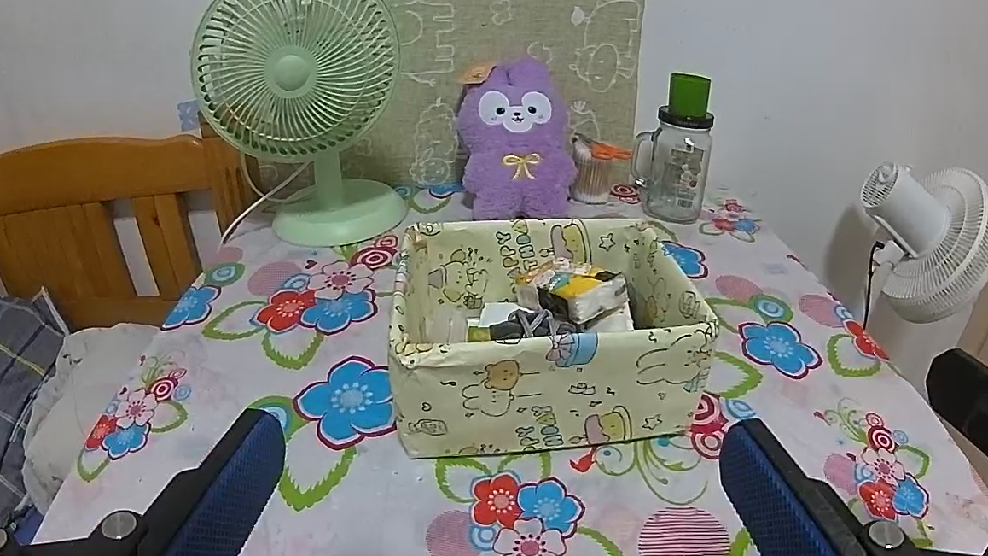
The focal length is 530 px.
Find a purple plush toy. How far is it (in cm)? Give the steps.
Position in the image: (520, 171)
Endpoints: (465, 145), (566, 135)
Size in pixels = √((566 - 465)² + (145 - 135)²) = 101 px
True size ≈ 12.9 cm
Distance = focal length · true size / size in pixels = 530 · 12.9 / 101 = 67.7 cm
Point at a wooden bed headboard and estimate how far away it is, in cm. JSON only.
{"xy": [60, 174], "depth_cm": 65.1}
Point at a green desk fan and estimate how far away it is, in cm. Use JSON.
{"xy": [297, 47], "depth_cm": 44.4}
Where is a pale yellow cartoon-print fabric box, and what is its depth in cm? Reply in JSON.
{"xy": [567, 390], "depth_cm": 30.6}
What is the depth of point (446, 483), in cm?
31.5
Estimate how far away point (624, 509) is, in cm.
29.6
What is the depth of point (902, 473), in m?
0.288
